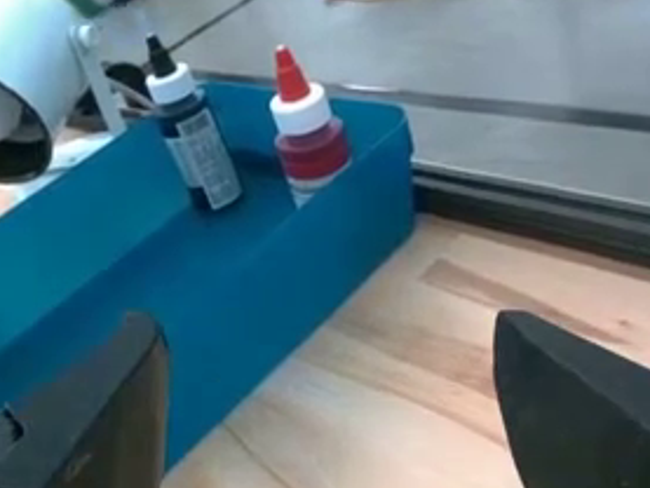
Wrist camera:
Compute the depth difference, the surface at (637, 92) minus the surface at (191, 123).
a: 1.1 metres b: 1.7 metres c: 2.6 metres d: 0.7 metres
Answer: b: 1.7 metres
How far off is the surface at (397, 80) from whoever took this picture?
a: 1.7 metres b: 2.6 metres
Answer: b: 2.6 metres
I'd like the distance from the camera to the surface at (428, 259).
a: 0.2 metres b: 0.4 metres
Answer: b: 0.4 metres
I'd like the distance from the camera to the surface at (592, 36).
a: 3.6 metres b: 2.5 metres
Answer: b: 2.5 metres
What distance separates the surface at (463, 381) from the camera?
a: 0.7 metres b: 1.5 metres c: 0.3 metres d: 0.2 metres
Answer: c: 0.3 metres
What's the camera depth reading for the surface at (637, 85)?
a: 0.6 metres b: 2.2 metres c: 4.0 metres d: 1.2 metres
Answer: b: 2.2 metres
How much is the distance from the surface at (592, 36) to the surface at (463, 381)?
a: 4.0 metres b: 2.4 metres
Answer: b: 2.4 metres
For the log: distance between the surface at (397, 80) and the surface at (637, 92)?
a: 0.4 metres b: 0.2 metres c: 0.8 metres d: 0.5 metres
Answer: c: 0.8 metres
